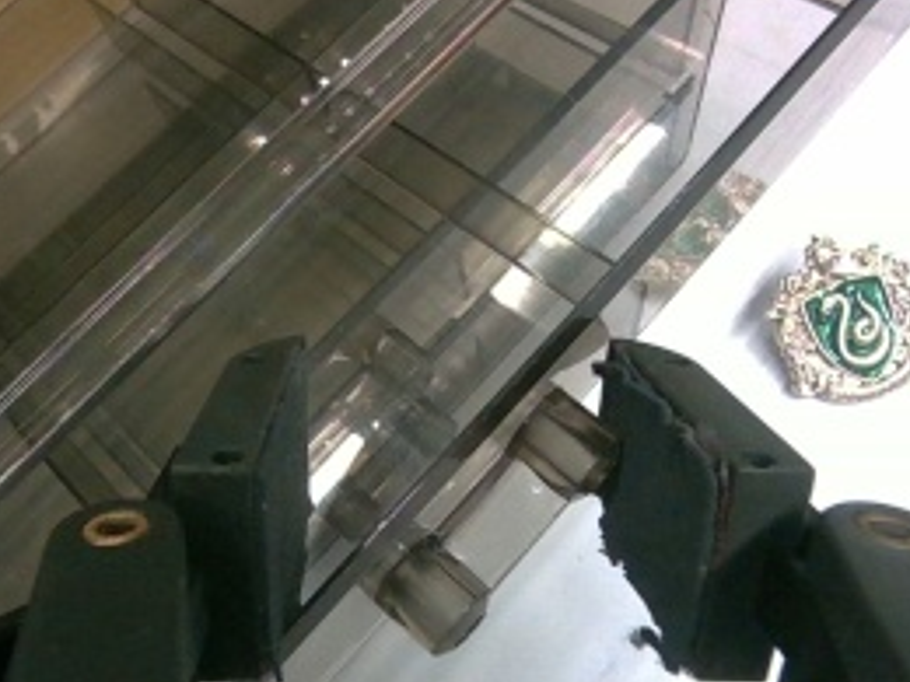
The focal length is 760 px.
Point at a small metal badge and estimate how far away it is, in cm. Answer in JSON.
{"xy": [855, 344], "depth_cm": 17.4}
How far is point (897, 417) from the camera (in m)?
0.173
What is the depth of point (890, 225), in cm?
19.0
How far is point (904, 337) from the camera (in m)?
0.175
